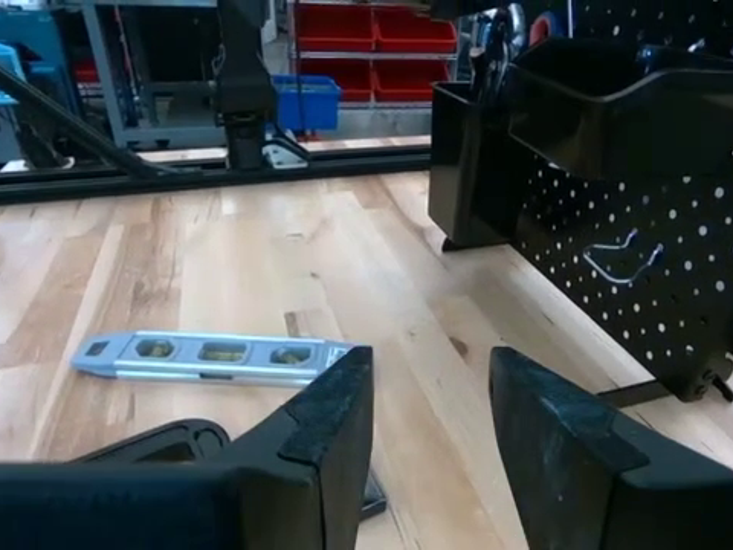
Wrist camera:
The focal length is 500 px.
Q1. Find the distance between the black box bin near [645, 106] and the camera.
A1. ~225 mm

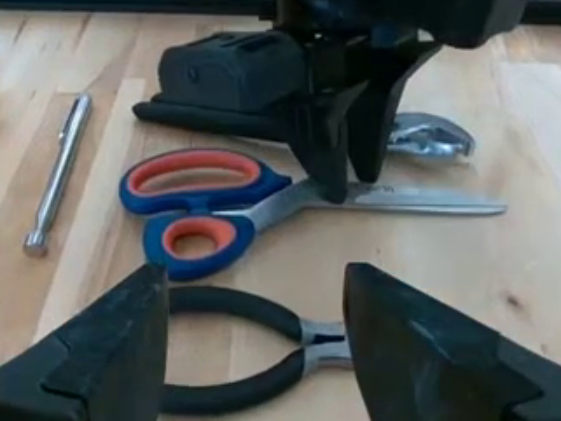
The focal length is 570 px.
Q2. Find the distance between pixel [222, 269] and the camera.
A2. ~271 mm

